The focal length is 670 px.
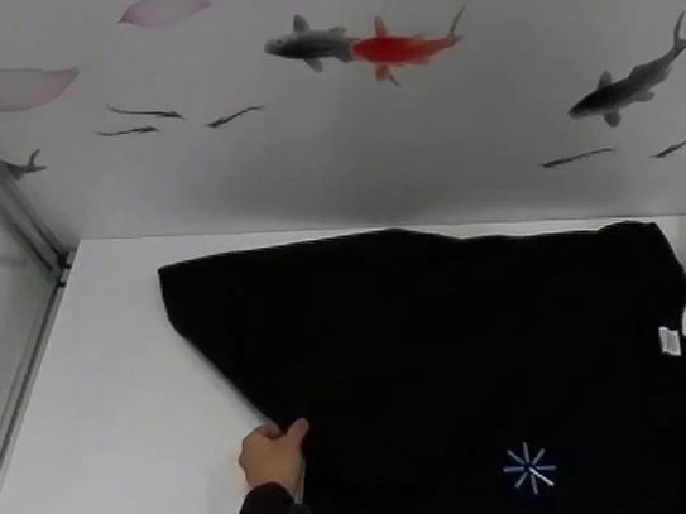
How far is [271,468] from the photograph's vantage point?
60.2cm

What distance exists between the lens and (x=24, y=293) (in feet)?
2.989

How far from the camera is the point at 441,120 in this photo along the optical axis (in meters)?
0.740

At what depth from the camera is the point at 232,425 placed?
724mm

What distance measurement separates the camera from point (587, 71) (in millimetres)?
688

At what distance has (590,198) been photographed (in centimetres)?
80.0

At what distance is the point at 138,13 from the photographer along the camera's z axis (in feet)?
2.172
